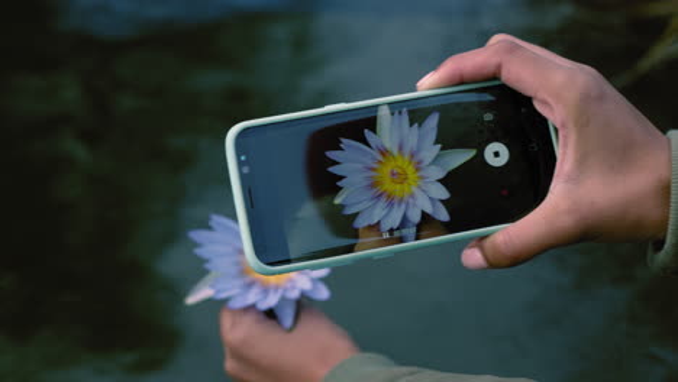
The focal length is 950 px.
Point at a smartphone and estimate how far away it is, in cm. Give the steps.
Pixel: (386, 174)
Edge pixels: (235, 203), (554, 142)
Apparent size = sqrt((554 - 235)^2 + (203 - 142)^2) = 325 px
Real size: about 15.2 cm
Depth = focal length * real size / apparent size = 950 * 15.2 / 325 = 44.4 cm
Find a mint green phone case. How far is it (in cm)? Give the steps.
Pixel: (348, 255)
Edge pixels: (238, 206), (557, 142)
Apparent size = sqrt((557 - 238)^2 + (206 - 142)^2) = 325 px
Real size: about 14.8 cm
Depth = focal length * real size / apparent size = 950 * 14.8 / 325 = 43.3 cm
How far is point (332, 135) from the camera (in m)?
0.444
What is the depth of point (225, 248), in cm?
52.6
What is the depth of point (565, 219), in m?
0.421
